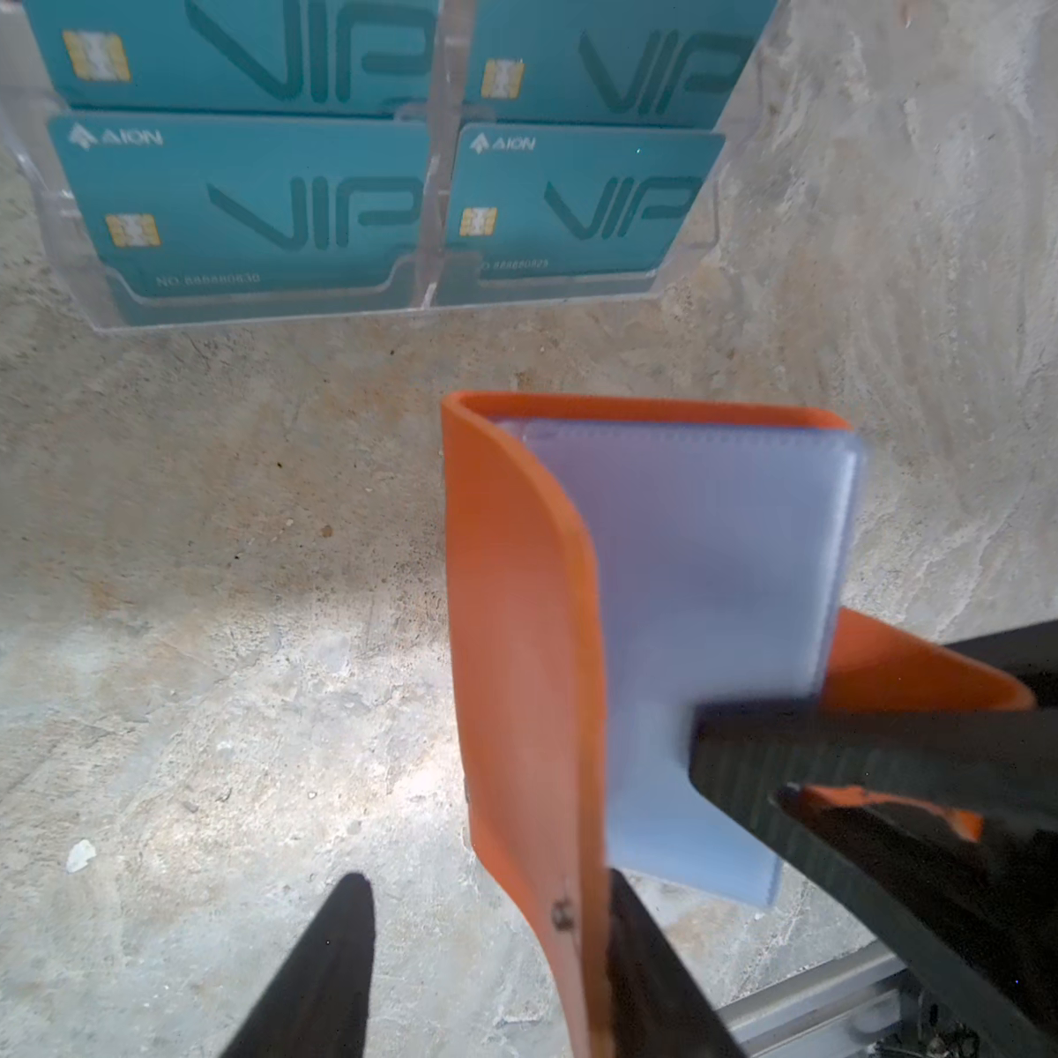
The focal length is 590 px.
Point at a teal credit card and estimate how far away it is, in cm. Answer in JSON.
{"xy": [235, 56], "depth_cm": 13.5}
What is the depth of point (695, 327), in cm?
23.9
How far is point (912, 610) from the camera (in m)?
0.29
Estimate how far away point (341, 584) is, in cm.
20.0
